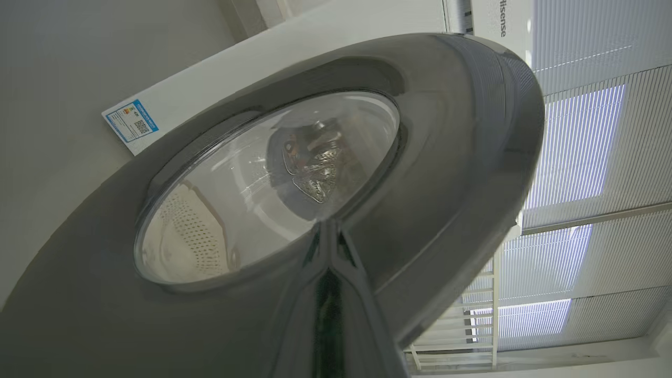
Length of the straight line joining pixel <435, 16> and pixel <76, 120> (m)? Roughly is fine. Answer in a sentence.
From pixel <435, 16> to pixel <76, 120> it is 0.64 meters.
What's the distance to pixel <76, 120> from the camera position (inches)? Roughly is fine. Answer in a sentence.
Relative to the camera, pixel <76, 120> sits at a depth of 18 inches.
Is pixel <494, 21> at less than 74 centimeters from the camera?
Yep.
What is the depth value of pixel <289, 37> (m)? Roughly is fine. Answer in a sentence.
Relative to the camera, pixel <289, 37> sits at a depth of 0.37 meters.
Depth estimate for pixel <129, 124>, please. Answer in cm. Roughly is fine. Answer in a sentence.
The distance between the lens and pixel <129, 124> is 52 centimeters.
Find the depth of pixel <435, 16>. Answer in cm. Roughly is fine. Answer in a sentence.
Pixel <435, 16> appears at a camera distance of 33 centimeters.
